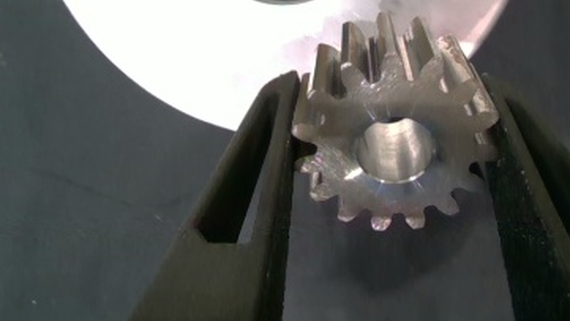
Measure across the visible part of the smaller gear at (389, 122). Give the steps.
Real size: about 3.8 cm
Edges: (295, 115), (487, 131)
Size in the image = sqrt((487 - 295)^2 + (131 - 115)^2) = 193 px
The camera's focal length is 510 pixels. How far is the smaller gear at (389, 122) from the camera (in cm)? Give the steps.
Depth = focal length * real size / size in the image = 510 * 3.8 / 193 = 10.0 cm
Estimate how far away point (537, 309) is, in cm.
8.5
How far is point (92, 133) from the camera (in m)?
0.174
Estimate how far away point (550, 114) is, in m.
0.176
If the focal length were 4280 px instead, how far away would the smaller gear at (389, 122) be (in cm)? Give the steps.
Depth = focal length * real size / size in the image = 4280 * 3.8 / 193 = 84.3 cm
